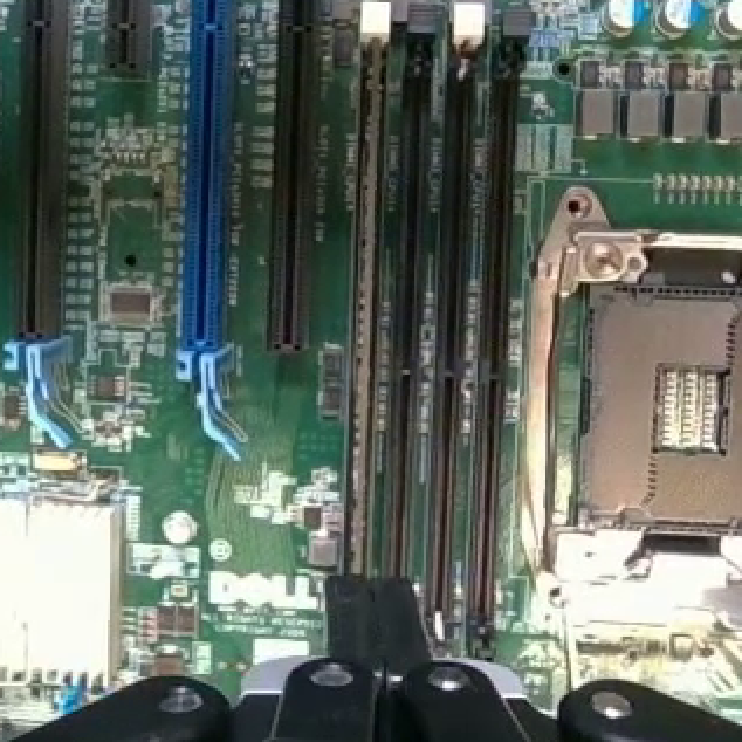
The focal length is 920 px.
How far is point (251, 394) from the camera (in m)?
0.23
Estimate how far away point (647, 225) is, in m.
0.22
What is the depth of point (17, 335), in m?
0.22
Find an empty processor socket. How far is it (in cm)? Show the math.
Location: (698, 408)
Endpoints: (685, 533), (700, 288)
Span in the image = √((700 − 685)² + (533 − 288)²) = 245 px
Physical span ≈ 5.9 cm
Distance from the camera = focal length × physical span ÷ span in the image = 920 × 5.9 ÷ 245 = 22.2 cm
